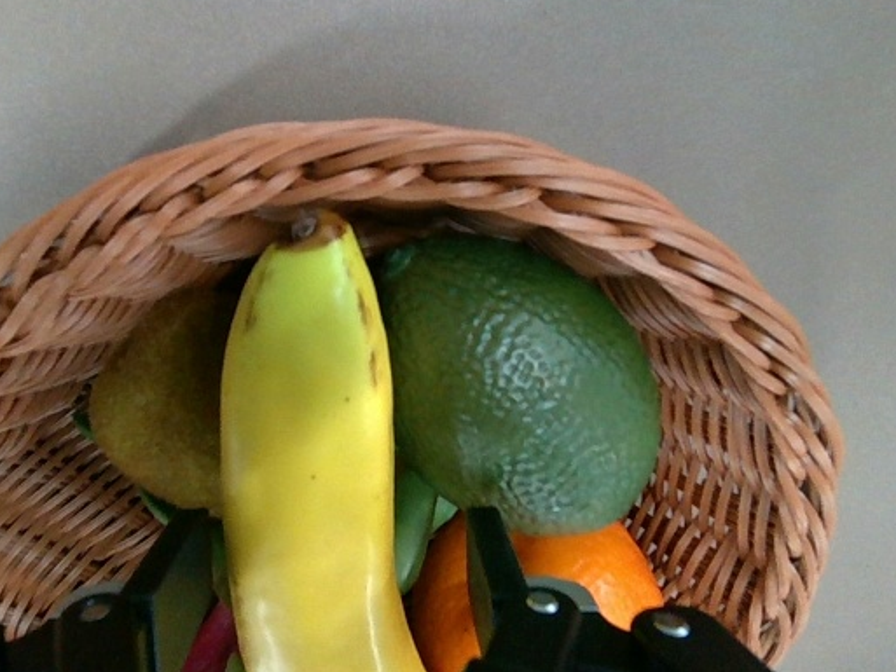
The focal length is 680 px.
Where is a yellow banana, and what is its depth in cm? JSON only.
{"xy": [325, 637], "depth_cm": 13.5}
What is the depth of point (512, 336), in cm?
14.3
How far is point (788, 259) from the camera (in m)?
0.216
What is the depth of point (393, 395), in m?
0.154
